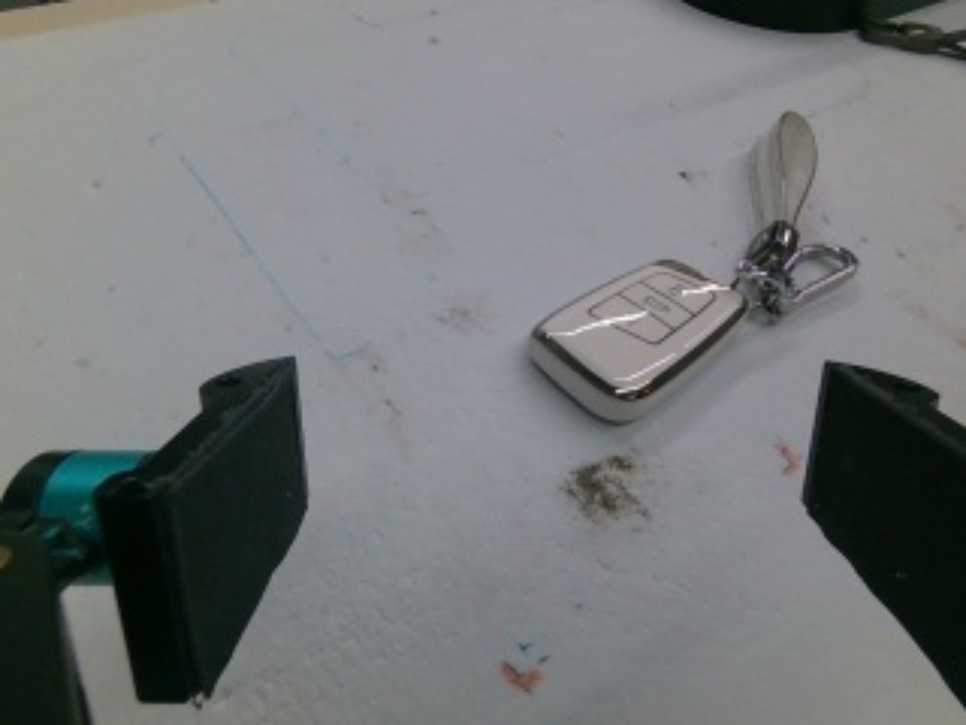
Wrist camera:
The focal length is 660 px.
Exceeds 8 centimeters in width: the silver key fob at <632, 339>? Write 1 for yes and 0 for no.
Answer: 0
What distance is the silver key fob at <632, 339> from the camera at? Round it. Use a full sentence.
Answer: The silver key fob at <632, 339> appears at a camera distance of 19 centimeters.
